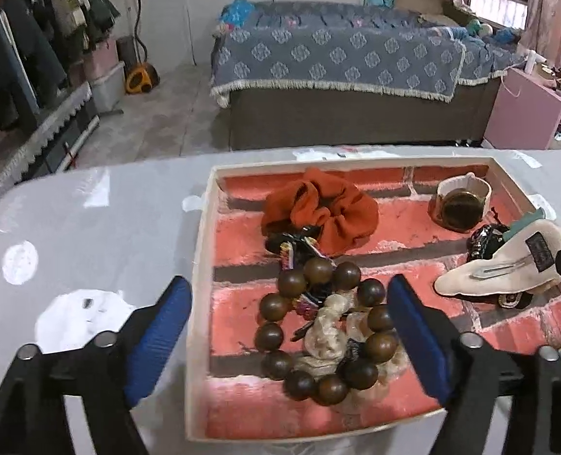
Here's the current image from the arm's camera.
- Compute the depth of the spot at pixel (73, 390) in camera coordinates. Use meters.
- 0.06 meters from the camera.
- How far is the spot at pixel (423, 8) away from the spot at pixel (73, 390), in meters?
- About 3.93 meters, straight-line.
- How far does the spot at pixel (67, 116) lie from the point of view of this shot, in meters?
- 1.60 meters or so.
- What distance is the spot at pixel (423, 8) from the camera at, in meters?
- Roughly 2.50 meters from the viewpoint.
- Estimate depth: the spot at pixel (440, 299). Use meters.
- Approximately 0.21 meters.
